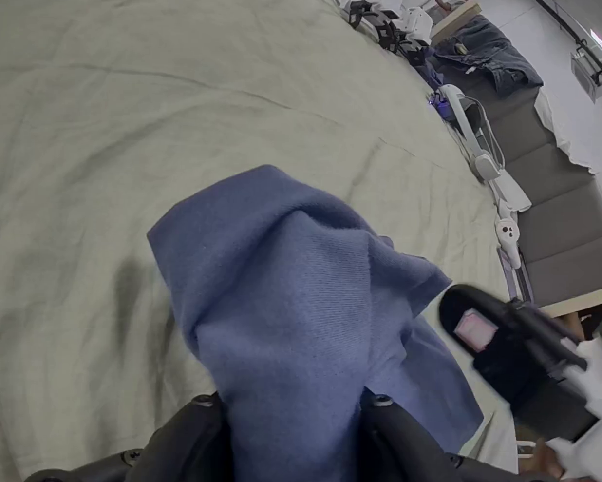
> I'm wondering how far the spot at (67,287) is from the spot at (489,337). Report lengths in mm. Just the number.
229
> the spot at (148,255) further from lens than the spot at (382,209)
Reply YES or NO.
NO
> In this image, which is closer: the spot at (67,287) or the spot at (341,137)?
spot at (67,287)
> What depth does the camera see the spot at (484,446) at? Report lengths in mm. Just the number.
280
